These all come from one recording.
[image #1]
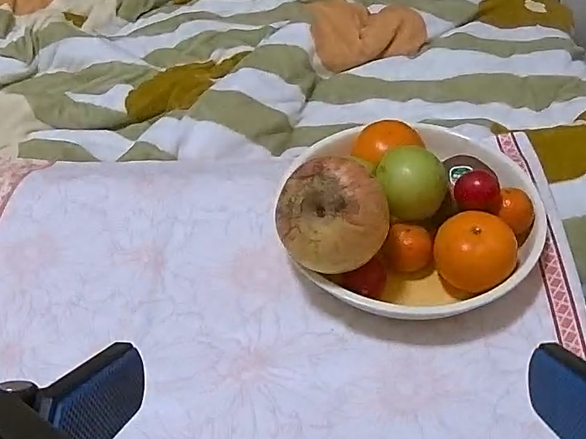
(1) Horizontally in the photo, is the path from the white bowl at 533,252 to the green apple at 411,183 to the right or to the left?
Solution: Left
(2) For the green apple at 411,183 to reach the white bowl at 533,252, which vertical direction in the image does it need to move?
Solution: Down
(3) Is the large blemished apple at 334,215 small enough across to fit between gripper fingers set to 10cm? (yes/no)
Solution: Yes
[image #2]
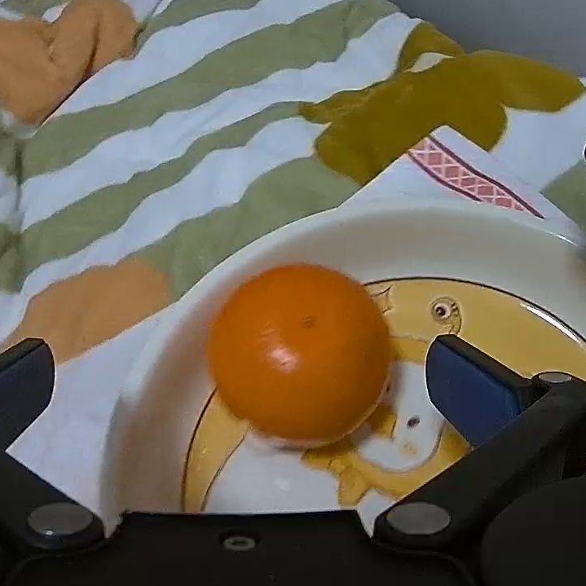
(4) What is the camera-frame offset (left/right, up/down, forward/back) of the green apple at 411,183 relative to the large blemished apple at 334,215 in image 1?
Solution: Right 5cm, up 2cm and forward 5cm
